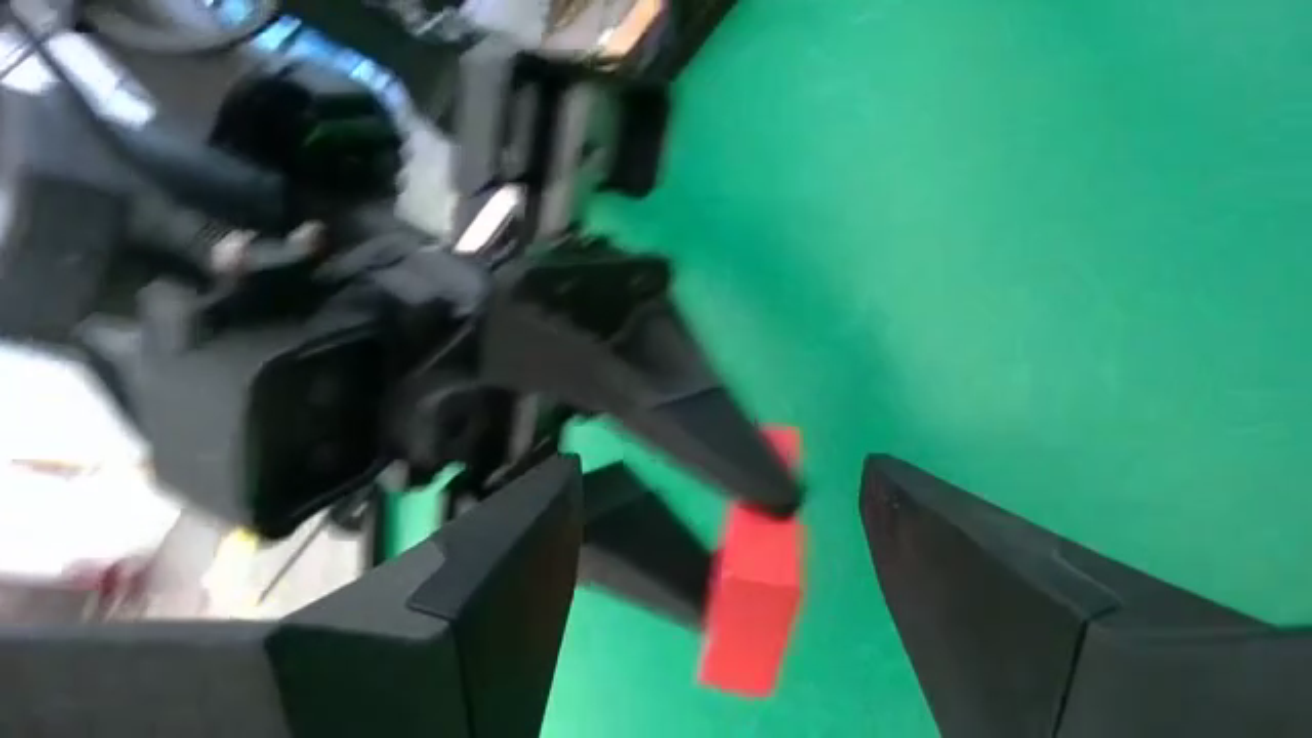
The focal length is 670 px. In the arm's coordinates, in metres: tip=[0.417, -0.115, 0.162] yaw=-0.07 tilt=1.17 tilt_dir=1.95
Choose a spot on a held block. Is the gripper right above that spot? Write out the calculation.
Held block: pixel (757, 595)
Spot straight below the gripper: (1088, 659)
Offset right in the picture ≈ -0.020 m
Offset up in the picture ≈ -0.006 m, ignoring height (the point only appears above the landing spot because of the viewpoint)
Picture right, in the arm's axes = (cos(yaw), sin(yaw)) = (cos(-0.07), sin(-0.07)) = (0.998, -0.070)
Picture up, in the arm's axes = (-sin(yaw), cos(yaw)) = (0.070, 0.998)
Move = offset right × picture right + offset up × picture up = -0.020 × (0.998, -0.070) + (-0.006) × (0.070, 0.998) = (-0.020, -0.005) m
New position = tip + move = (0.417, -0.115) + (-0.020, -0.005) = (0.397, -0.120) m
Distance to move = √((-0.020)² + (-0.005)²) = 0.021 m
Lined up (within 0.02 m)? 0.021 ≥ 0.02, so no
